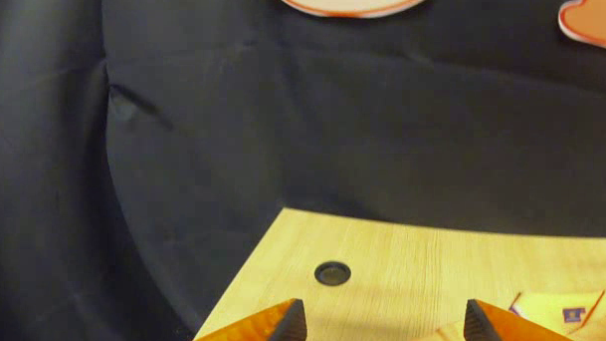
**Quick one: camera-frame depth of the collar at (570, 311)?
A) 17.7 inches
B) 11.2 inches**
B

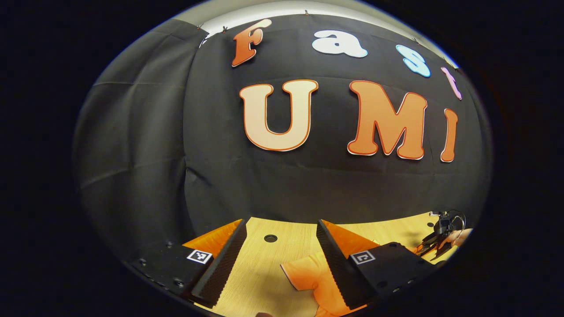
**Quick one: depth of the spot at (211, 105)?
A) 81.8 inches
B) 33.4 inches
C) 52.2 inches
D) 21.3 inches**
D

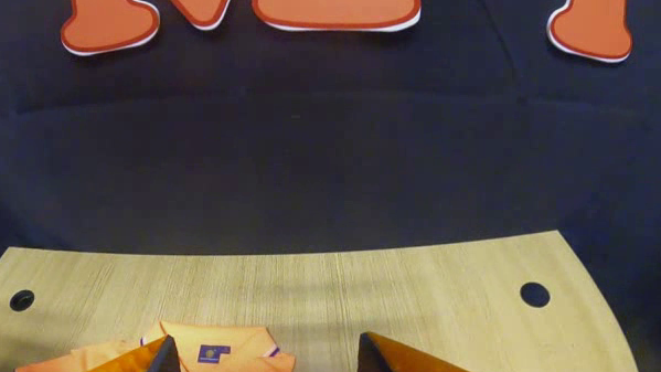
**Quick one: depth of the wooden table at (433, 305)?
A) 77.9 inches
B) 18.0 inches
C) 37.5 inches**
B

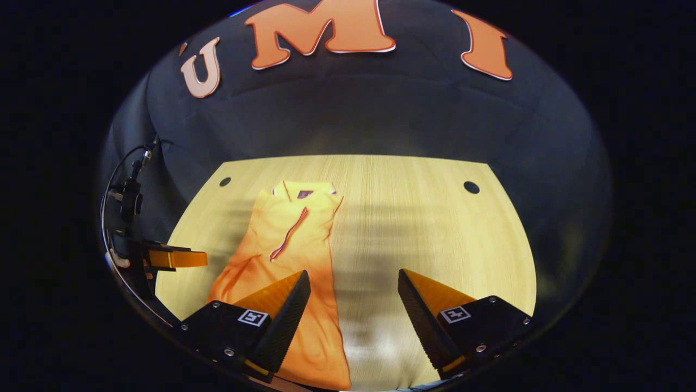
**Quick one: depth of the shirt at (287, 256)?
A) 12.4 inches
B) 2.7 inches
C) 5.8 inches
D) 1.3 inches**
A

